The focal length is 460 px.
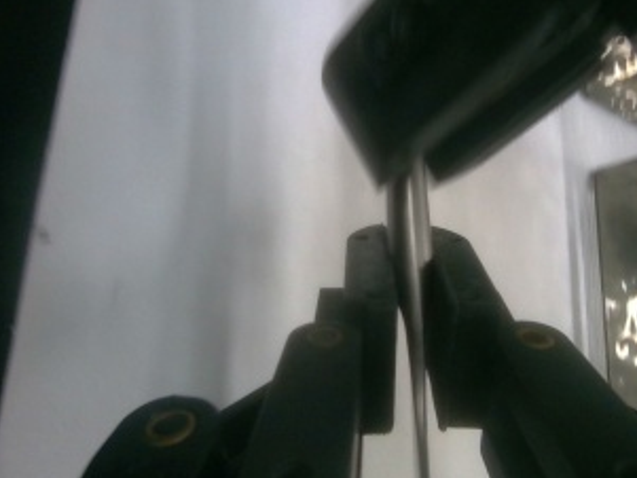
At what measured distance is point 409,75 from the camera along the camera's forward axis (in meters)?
0.06

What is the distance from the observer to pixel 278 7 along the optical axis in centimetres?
15.2

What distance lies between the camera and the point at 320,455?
0.157 feet

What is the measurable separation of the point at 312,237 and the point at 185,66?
0.06 meters

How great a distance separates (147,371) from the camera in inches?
4.60

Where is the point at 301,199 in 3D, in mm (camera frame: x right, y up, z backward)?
(-5, 12, -146)

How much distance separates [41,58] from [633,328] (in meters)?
0.26

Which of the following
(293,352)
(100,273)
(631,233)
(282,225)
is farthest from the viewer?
(631,233)

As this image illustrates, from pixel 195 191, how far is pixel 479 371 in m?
0.09

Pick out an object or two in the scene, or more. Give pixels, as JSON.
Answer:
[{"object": "fork", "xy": [411, 328]}]

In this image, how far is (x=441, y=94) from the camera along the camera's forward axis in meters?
0.07

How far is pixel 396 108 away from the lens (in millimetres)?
62

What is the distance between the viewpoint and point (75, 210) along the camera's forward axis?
11.4 centimetres

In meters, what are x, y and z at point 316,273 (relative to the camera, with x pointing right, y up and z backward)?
(0.000, -0.011, -0.145)

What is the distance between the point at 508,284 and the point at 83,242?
160 mm

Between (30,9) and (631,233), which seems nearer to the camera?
(30,9)

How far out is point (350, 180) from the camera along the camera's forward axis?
0.16m

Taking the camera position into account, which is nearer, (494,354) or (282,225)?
(494,354)
